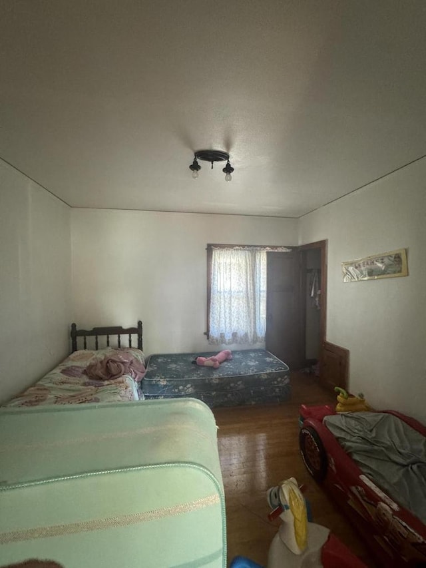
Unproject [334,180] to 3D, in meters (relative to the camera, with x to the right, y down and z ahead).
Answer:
(1.18, -1.01, 2.30)

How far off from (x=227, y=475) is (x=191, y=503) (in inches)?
70.3

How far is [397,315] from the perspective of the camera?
211cm

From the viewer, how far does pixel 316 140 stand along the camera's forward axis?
1619 mm

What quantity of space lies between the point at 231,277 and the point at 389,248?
1.99 meters

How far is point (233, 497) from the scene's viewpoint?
5.45ft

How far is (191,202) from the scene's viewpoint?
10.0 feet

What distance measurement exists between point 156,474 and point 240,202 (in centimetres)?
299

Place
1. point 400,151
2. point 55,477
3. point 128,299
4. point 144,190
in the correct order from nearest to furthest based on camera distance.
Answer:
point 55,477 → point 400,151 → point 144,190 → point 128,299

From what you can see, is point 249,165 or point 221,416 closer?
point 249,165

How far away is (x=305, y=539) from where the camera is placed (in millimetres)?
1122

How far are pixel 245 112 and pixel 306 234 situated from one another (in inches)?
101

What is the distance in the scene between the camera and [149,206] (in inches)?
128

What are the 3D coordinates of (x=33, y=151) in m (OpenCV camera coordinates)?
(-1.34, -0.99, 1.77)

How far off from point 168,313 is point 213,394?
4.33 feet

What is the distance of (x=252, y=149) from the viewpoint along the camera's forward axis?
174 cm

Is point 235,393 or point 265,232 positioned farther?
point 265,232

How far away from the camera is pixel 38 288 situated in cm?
239

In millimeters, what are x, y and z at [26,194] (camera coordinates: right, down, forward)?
(-1738, -840, 2215)

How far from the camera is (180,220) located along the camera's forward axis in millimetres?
3541

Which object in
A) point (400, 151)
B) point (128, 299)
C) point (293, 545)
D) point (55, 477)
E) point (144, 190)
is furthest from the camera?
point (128, 299)

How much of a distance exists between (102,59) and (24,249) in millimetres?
1821

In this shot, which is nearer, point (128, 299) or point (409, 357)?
point (409, 357)
